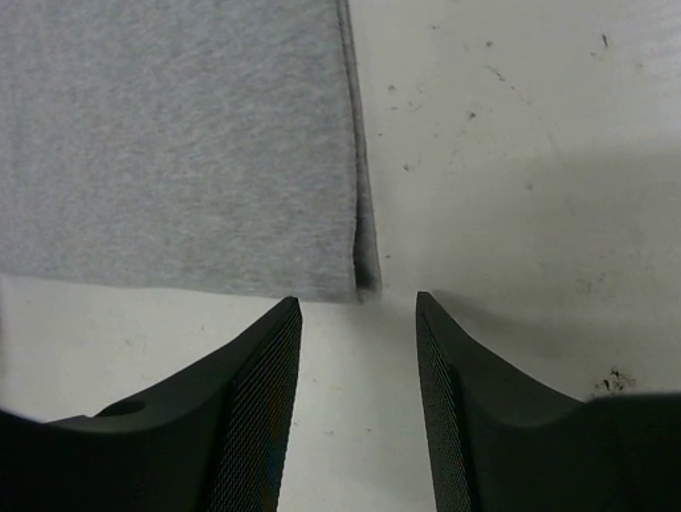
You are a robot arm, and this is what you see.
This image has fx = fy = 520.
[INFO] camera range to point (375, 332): 16.9 cm
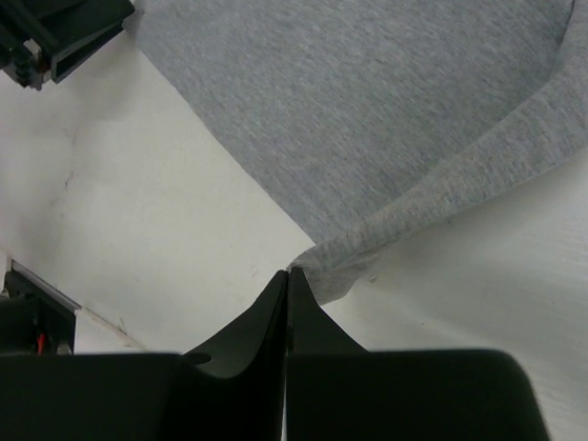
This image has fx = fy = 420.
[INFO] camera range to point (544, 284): 16.6 cm
